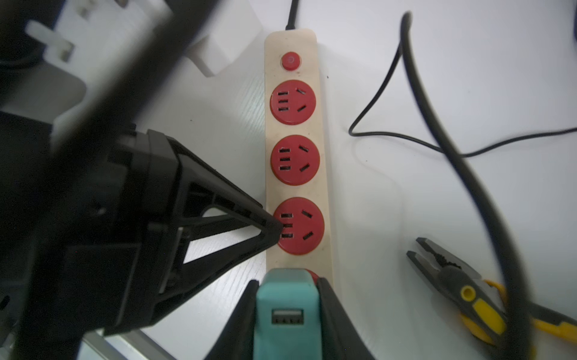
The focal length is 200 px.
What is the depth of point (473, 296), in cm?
11.8
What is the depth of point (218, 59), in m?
0.086
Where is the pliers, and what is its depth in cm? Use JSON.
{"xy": [477, 295], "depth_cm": 11.7}
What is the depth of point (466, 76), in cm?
18.6
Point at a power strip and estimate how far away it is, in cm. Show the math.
Location: (297, 193)
Opposite edges: (266, 159), (324, 155)
Apparent span = √((324 − 266)² + (159 − 155)²) = 58 px
Actual span ≈ 4.5 cm
Depth = focal length × actual span / apparent span = 200 × 4.5 / 58 = 15.5 cm
